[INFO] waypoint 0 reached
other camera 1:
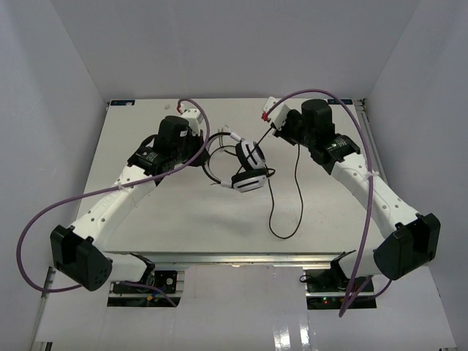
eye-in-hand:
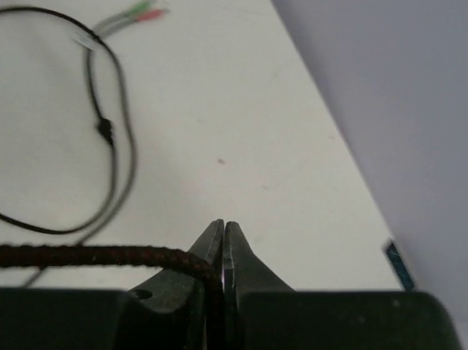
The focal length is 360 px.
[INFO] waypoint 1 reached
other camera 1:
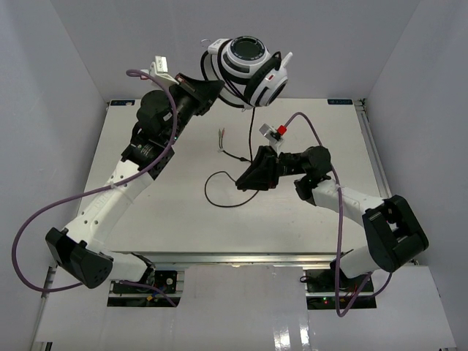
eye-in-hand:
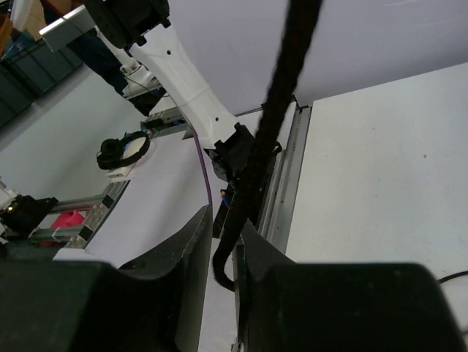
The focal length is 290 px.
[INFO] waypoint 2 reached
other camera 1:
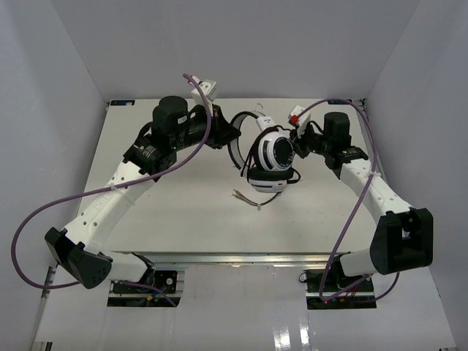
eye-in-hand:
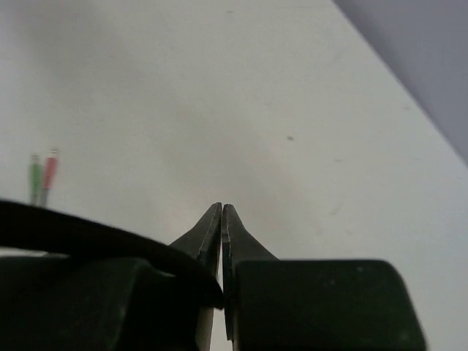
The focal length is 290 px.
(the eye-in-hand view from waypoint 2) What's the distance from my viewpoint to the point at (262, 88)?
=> Approx. 38.9 centimetres
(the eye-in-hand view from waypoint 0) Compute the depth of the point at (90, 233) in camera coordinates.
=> Approx. 36.4 centimetres
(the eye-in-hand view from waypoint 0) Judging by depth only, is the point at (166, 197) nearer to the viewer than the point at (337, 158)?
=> Yes
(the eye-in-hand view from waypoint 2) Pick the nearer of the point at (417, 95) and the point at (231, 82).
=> The point at (231, 82)
